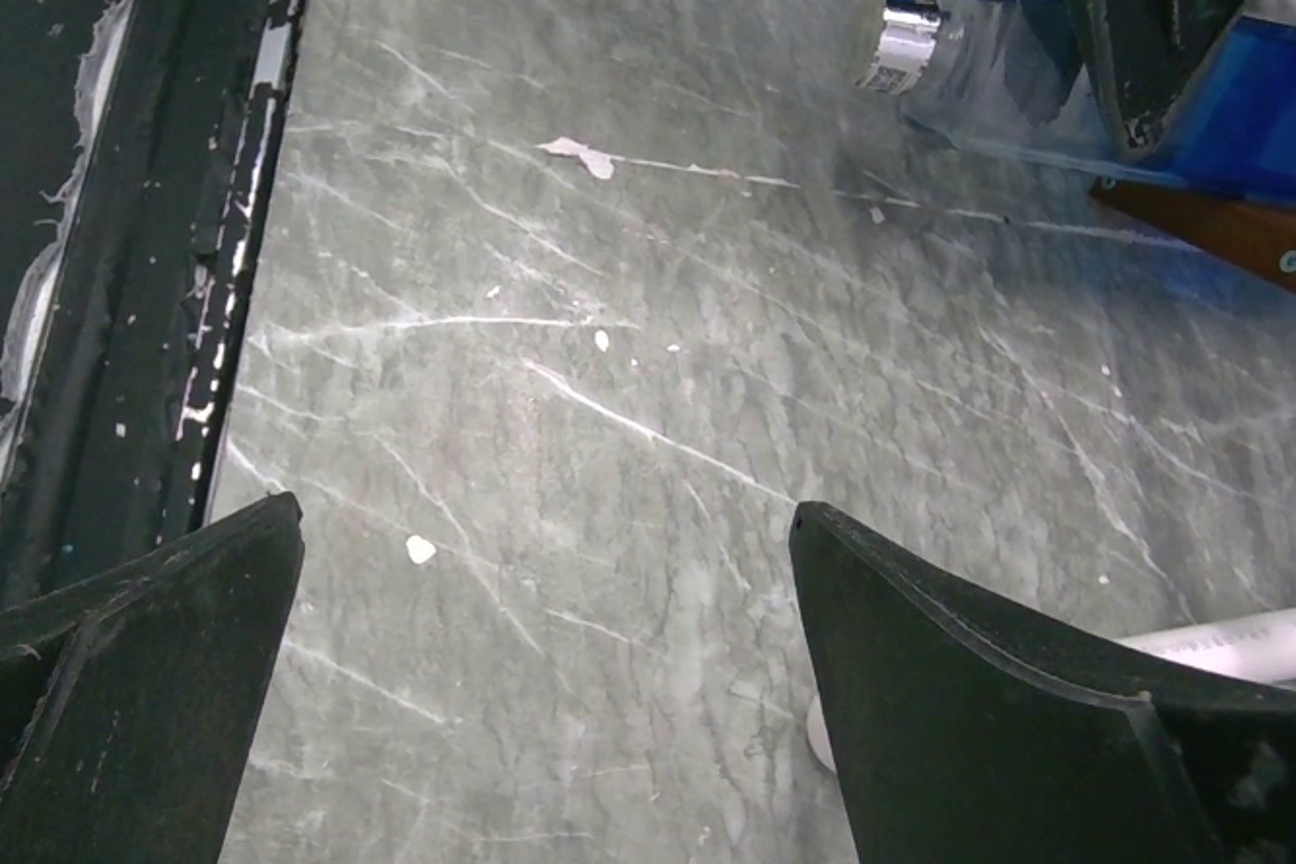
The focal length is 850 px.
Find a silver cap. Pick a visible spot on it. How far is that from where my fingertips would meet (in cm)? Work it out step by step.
Where the fingertips would meet: pixel (540, 523), depth ≈ 14.9 cm
Silver cap: pixel (898, 18), depth ≈ 29.7 cm
Forward = object depth - fingertip depth = 29.7 - 14.9 = 14.8 cm
Right of the fingertips ≈ 12.1 cm
Down from the fingertips ≈ -16.0 cm
Straight-line distance = √(forward² + right² + down²) = √(14.8² + 12.1² + (-16.0)²) = 24.9 cm
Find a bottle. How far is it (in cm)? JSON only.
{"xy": [966, 51], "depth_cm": 30.2}
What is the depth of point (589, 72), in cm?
36.9
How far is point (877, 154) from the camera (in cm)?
38.3
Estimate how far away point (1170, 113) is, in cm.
29.2
